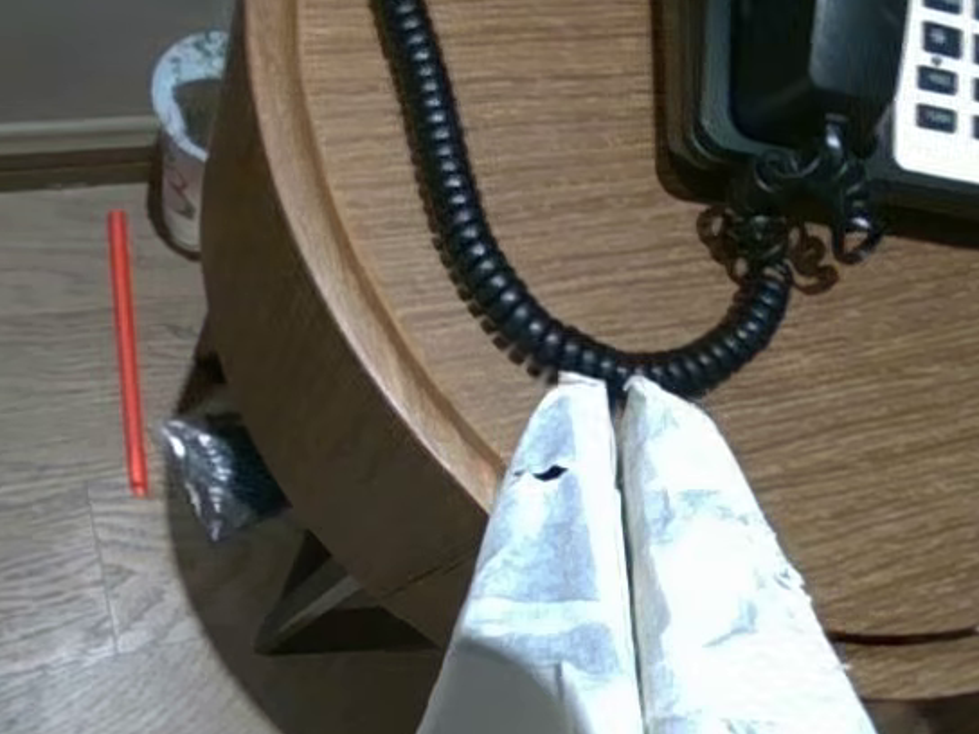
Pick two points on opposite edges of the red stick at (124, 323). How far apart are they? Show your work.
Actual size ≈ 23.4 cm
Edge pixels: (115, 211), (138, 494)
Apparent size = √((138 − 115)² + (494 − 211)²) = 284 px
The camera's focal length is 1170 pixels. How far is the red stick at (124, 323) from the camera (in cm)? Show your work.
Distance = focal length × actual size / apparent size = 1170 × 23.4 / 284 = 96.4 cm
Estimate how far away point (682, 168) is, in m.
0.379
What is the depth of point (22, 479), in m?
0.864
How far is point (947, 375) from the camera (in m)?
0.406
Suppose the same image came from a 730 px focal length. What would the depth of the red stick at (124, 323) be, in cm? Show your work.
Distance = focal length × actual size / apparent size = 730 × 23.4 / 284 = 60.1 cm
